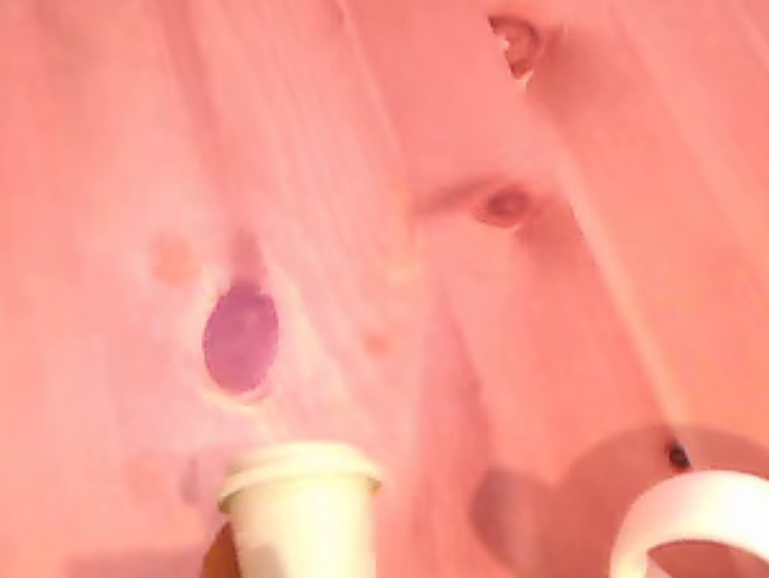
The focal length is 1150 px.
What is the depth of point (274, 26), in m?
0.35
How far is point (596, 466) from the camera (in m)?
0.29
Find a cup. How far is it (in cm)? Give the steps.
Pixel: (292, 502)
Endpoints: (238, 557), (374, 557)
Size in the image = 374 − 238 = 136 px
Physical size ≈ 2.8 cm
Distance from the camera = focal length × physical size / size in the image = 1150 × 2.8 / 136 = 23.7 cm
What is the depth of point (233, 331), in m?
0.29
